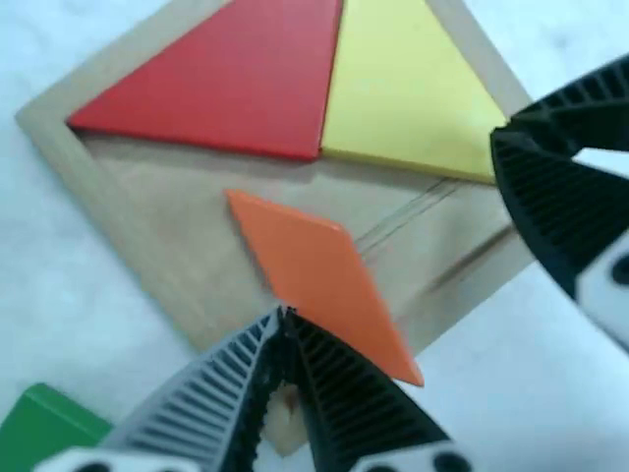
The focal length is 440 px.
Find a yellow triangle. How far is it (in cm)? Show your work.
Location: (402, 99)
Endpoints: (332, 70), (492, 98)
Apparent span = sqrt((492 - 332)^2 + (98 - 70)^2) = 162 px
Real span ≈ 4.7 cm
Depth = focal length * real span / apparent span = 440 * 4.7 / 162 = 12.8 cm
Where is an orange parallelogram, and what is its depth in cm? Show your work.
Location: (314, 269)
Endpoints: (289, 306), (365, 266)
Apparent span = sqrt((365 - 289)^2 + (306 - 266)^2) = 86 px
Real span ≈ 2.6 cm
Depth = focal length * real span / apparent span = 440 * 2.6 / 86 = 13.3 cm
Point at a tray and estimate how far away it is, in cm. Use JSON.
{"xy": [123, 231], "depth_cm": 12.7}
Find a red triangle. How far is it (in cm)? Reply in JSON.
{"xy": [236, 79], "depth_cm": 12.4}
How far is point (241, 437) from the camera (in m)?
0.085
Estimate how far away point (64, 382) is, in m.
0.131
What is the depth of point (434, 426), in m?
0.082
